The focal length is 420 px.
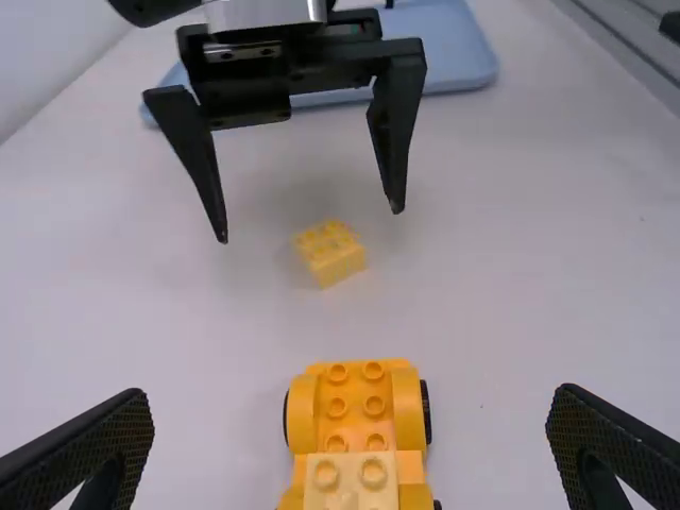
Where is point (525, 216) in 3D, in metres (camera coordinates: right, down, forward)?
(0.116, -0.028, 0.273)

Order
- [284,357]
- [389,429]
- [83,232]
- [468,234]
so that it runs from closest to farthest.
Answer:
[389,429]
[284,357]
[468,234]
[83,232]

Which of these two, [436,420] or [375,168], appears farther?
[375,168]

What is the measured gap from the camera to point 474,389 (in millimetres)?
197

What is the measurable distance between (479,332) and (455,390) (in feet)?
0.119

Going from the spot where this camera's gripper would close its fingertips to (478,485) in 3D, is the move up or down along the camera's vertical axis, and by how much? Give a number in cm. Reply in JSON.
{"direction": "down", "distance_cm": 5.8}

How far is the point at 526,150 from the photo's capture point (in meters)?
0.323

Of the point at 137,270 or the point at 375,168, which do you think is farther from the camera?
the point at 375,168

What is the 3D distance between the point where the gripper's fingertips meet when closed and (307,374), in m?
0.096

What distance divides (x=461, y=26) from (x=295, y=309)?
0.437 meters

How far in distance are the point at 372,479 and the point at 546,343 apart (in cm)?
11.9

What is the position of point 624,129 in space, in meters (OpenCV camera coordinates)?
(0.218, -0.103, 0.326)

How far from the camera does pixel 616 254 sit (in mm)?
241

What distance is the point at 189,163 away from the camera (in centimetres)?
20.1

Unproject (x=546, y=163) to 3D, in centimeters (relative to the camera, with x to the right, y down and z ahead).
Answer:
(14.8, -7.2, 30.9)

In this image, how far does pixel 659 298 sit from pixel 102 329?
1.048ft

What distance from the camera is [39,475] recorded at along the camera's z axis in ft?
0.205

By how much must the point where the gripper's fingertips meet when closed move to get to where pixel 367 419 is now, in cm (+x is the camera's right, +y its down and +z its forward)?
(0.7, 3.2, 7.8)

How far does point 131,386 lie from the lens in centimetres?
22.4

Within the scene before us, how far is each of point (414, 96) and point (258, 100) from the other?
0.090 m

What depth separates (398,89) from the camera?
209 millimetres

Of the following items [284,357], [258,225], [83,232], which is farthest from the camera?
[83,232]

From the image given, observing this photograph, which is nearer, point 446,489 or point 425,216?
point 446,489

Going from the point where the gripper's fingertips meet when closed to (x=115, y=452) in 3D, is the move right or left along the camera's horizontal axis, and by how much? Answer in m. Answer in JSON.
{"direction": "left", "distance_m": 0.047}

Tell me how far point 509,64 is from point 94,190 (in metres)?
0.427

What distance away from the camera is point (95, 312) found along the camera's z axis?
26.5 cm

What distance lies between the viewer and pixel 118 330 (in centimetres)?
25.2
